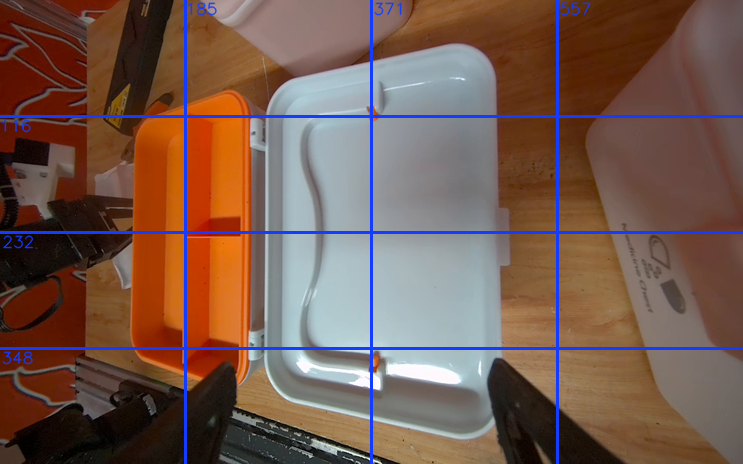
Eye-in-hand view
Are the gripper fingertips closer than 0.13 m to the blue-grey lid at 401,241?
Yes
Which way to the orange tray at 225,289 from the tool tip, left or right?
left
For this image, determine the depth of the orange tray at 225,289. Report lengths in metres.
0.24
